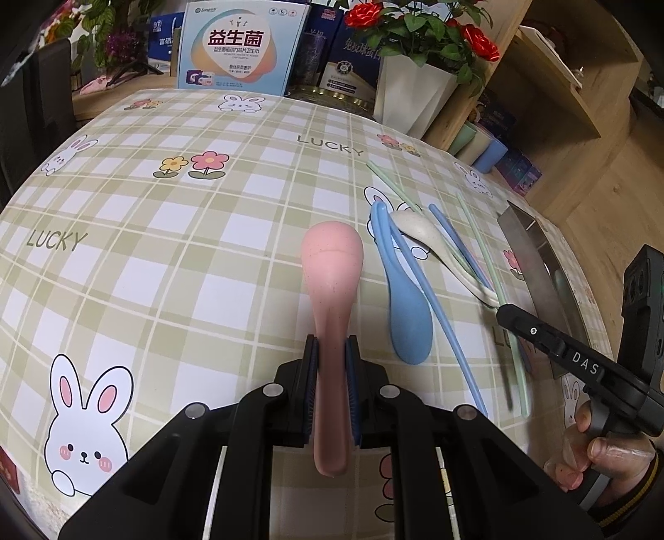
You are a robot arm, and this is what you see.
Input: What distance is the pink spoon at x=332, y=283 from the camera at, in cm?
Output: 12.8
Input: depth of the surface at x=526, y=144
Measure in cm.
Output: 59.7
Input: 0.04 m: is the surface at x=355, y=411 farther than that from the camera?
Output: yes
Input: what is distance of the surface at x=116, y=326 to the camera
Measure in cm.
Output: 11.6
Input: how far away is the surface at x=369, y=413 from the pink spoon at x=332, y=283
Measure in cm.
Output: 7.2
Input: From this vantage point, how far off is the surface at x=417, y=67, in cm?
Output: 32.4
